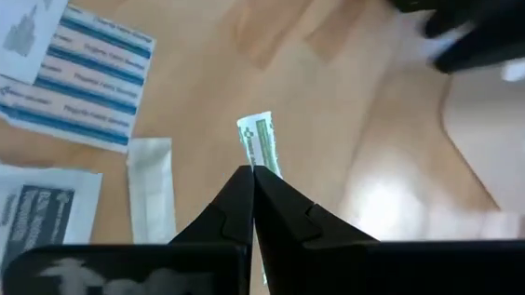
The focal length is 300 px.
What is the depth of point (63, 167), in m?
0.133
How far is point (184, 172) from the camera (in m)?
0.163
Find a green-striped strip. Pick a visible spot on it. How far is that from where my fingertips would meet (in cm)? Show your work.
Where the fingertips would meet: at (260, 181), depth ≈ 10.9 cm
Green-striped strip: at (260, 144), depth ≈ 11.0 cm
Ahead = object depth - fingertip depth = 11.0 - 10.9 = 0.1 cm
Right of the fingertips ≈ 0.0 cm
Down from the fingertips ≈ -1.3 cm
Straight-line distance = sqrt(ahead^2 + right^2 + down^2) = sqrt(0.1^2 + 0.0^2 + (-1.3)^2) = 1.3 cm
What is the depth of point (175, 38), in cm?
16.9
